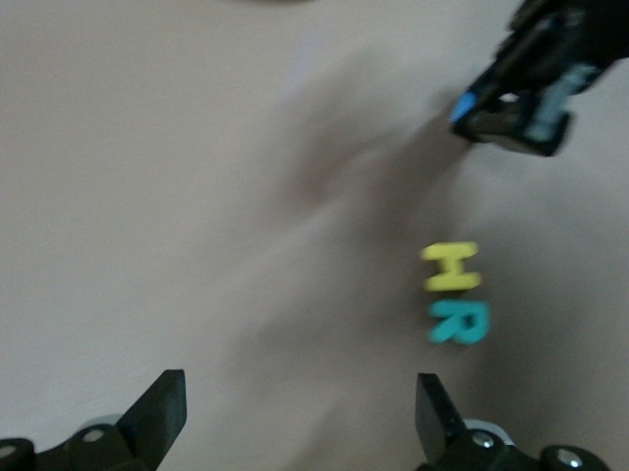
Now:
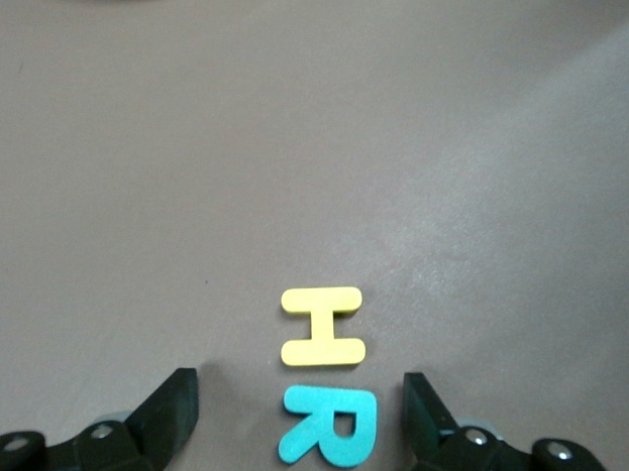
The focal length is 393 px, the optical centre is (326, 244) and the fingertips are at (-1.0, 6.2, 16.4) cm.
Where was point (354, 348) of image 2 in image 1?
[474, 278]
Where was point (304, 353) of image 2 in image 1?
[441, 283]
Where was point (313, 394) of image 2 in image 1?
[450, 307]
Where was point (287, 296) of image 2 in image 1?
[426, 250]
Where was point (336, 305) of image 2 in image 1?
[461, 253]
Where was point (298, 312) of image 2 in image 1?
[437, 258]
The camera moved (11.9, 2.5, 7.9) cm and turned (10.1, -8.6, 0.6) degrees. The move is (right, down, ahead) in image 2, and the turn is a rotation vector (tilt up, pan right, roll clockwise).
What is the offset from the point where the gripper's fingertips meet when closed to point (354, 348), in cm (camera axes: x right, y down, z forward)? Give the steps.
In image 1: (474, 278)
Lens distortion: small
Without the rotation = (474, 278) rotated by (-10.1, 8.6, -0.6) degrees = (553, 353)
Parallax in x = 553 - 354 = 199 px
Pixels from centre = 553 - 326 = 227 px
Depth = (focal length * move right - pixels from centre * move ahead) / parallax = (393 * 11.9 - 227 * 7.9) / 199 = (4676.7 - 1793.3) / 199 = 2883.4 / 199 = 14.5 cm
Right of the camera = (x - centre x) * depth / focal length = (354 - 326) * 14.5 / 393 = 1.0 cm
Down from the camera = (y - centre y) * depth / focal length = (348 - 244) * 14.5 / 393 = 3.8 cm
Offset = (right, down, depth) - fingertips = (1.0, 3.8, 14.5) - (-1.0, 6.2, 16.4) = (2.0, -2.4, -1.9) cm
If I closed now, would that point be between the fingertips? no
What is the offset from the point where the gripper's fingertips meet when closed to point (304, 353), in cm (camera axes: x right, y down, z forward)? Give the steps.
In image 1: (441, 283)
Lens distortion: small
Without the rotation = (441, 283) rotated by (-10.1, 8.6, -0.6) degrees = (515, 358)
Parallax in x = 515 - 304 = 211 px
Pixels from centre = 515 - 326 = 189 px
Depth = (focal length * move right - pixels from centre * move ahead) / parallax = (393 * 11.9 - 189 * 7.9) / 211 = (4676.7 - 1493.1) / 211 = 3183.6 / 211 = 15.1 cm
Right of the camera = (x - centre x) * depth / focal length = (304 - 326) * 15.1 / 393 = -0.8 cm
Down from the camera = (y - centre y) * depth / focal length = (353 - 244) * 15.1 / 393 = 4.2 cm
Offset = (right, down, depth) - fingertips = (-0.8, 4.2, 15.1) - (-1.0, 6.2, 16.4) = (0.2, -2.0, -1.3) cm
If I closed now, would that point be between the fingertips? no
